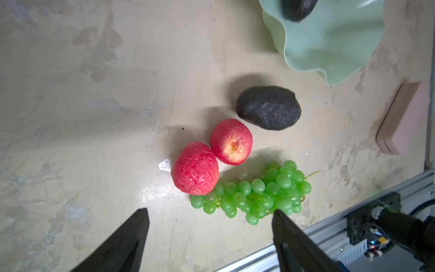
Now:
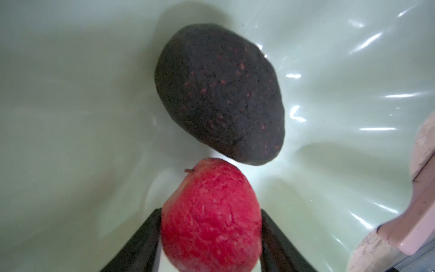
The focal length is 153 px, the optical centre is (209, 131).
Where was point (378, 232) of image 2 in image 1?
[376, 140]
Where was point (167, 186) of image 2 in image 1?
[259, 38]
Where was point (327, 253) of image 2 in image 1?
[350, 65]
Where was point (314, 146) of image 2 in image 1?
[333, 30]
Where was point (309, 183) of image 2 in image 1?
[333, 49]
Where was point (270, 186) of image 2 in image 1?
[310, 55]
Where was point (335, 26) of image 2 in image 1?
out of view
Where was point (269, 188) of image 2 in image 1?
[310, 56]
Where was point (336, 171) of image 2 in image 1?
[347, 35]
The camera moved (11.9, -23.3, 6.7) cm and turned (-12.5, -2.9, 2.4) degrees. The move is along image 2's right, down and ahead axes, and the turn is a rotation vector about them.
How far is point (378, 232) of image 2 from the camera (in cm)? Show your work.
Match in image 1: (376, 140)
Lens distortion: small, but non-square pixels can throw off triangulation
Estimated depth ~ 26.3 cm
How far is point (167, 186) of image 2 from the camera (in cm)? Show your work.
Match in image 1: (259, 38)
Lens distortion: small, but non-square pixels can throw off triangulation
Estimated depth ~ 13.2 cm
